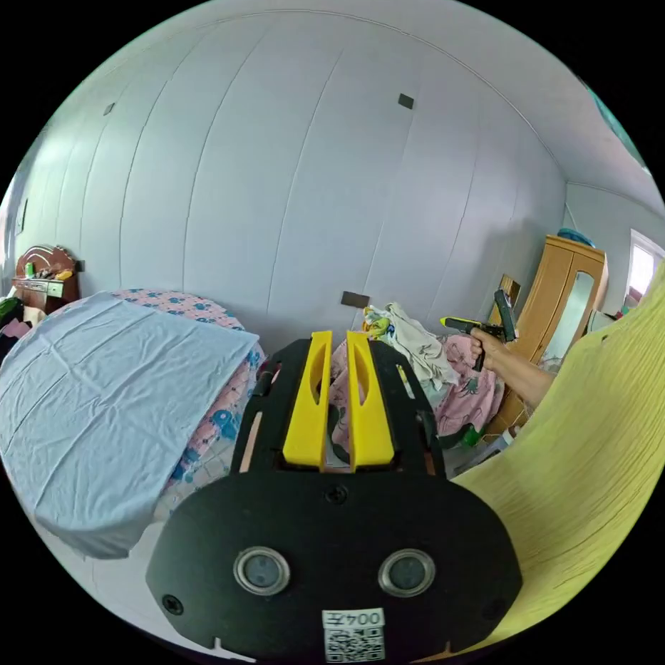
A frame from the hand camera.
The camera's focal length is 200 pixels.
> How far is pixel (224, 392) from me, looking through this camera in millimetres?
634 mm.
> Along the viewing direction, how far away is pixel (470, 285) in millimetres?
1759 mm.
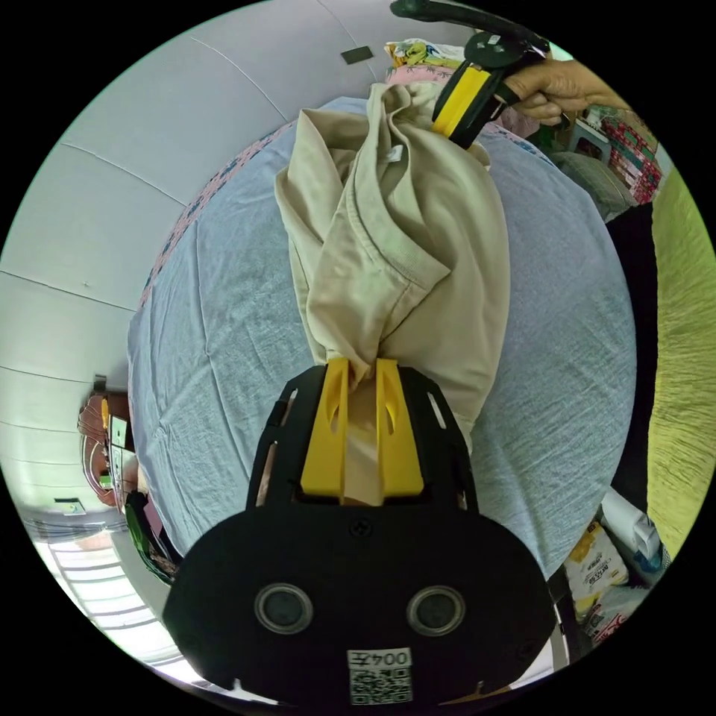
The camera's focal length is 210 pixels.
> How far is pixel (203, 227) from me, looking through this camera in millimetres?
477 mm.
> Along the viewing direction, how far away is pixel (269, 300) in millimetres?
301 mm.
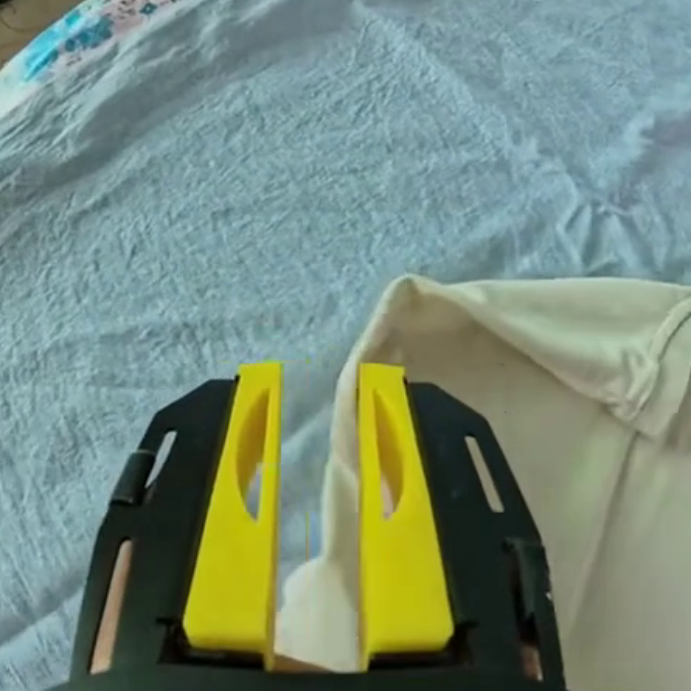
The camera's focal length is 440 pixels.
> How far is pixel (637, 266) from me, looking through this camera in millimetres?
286 mm.
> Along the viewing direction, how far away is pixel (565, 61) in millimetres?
330 mm.
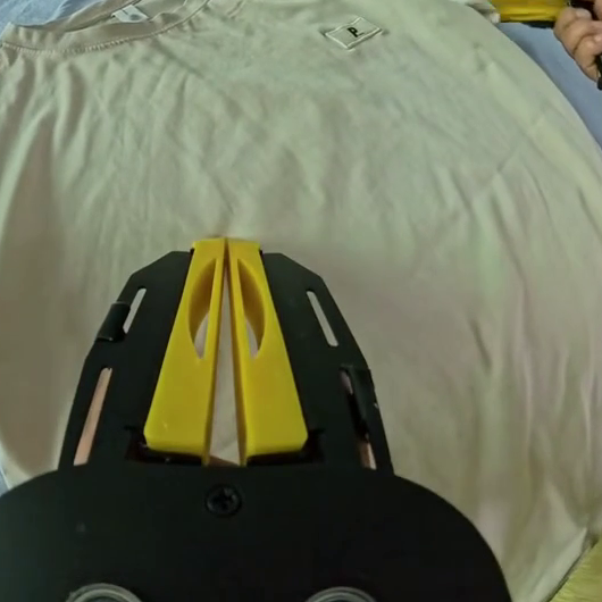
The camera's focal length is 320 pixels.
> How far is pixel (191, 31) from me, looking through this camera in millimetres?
248 mm.
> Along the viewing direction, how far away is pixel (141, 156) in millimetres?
217 mm.
